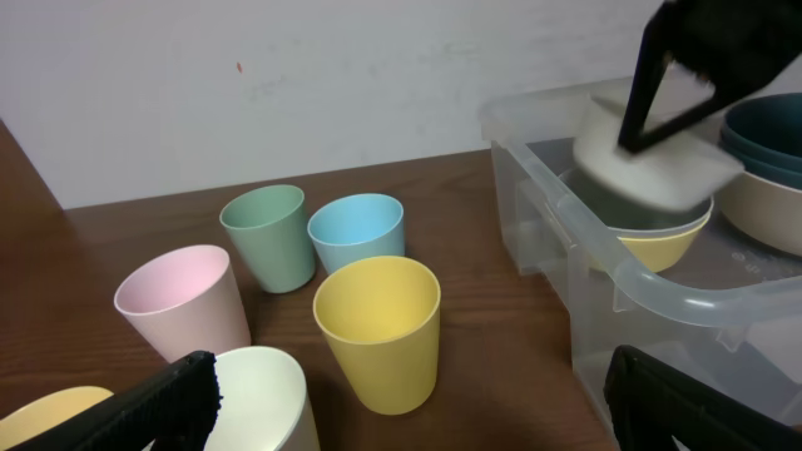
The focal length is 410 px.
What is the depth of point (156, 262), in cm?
31.4
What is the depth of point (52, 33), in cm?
50.3
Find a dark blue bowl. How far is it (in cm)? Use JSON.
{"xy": [761, 129], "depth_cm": 35.7}
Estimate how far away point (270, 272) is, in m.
0.369
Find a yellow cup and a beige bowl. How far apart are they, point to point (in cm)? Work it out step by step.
Yellow cup: at (377, 300), depth ≈ 28.5 cm
Beige bowl: at (761, 204), depth ≈ 30.5 cm
Gap in the image plane ≈ 29.7 cm
Depth gap = 30.5 - 28.5 = 2.0 cm
Total distance = √(gap in the image plane² + depth gap²) = √(29.7² + 2.0²) = 29.8 cm
